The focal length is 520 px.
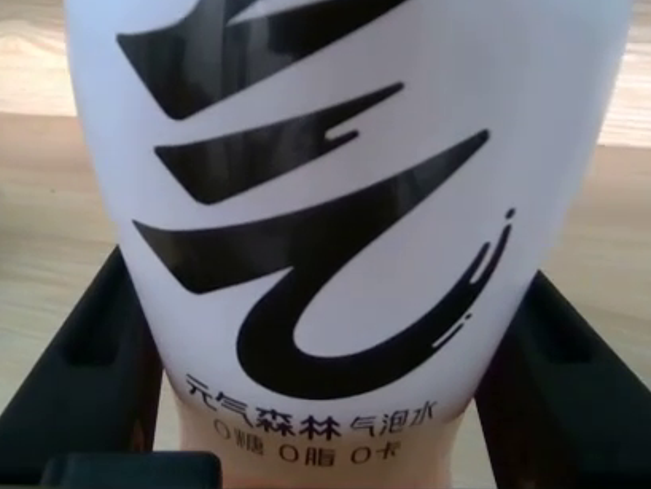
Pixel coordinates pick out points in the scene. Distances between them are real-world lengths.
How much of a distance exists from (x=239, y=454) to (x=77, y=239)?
0.306 meters

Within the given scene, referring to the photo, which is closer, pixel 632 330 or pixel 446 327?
pixel 446 327

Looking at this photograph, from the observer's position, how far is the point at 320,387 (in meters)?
0.074

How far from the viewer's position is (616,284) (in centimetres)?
31.6

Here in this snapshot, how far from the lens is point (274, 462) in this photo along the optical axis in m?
0.084

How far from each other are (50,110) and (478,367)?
1.948 ft

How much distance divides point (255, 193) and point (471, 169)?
0.079 ft

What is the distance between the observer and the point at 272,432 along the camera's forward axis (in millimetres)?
80

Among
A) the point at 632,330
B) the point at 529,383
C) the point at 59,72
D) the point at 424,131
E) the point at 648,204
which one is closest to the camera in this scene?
the point at 424,131

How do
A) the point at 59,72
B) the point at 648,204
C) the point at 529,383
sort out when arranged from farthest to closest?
1. the point at 59,72
2. the point at 648,204
3. the point at 529,383

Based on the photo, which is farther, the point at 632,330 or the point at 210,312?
the point at 632,330

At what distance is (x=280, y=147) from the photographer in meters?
0.055

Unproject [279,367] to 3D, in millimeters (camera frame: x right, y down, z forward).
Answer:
(-6, 17, 72)

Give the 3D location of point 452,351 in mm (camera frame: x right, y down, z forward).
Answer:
(18, 15, 77)

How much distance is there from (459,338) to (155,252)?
43 millimetres

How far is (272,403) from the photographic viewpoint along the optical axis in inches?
3.00

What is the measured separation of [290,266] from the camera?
63 mm

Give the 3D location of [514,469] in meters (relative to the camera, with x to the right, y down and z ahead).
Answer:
(0.030, 0.036, 0.088)

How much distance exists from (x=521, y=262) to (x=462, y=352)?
0.051ft

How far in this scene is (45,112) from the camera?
55.1 cm

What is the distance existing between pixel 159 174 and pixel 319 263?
0.070 ft

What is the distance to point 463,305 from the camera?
0.071 meters

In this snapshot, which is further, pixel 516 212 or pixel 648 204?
pixel 648 204
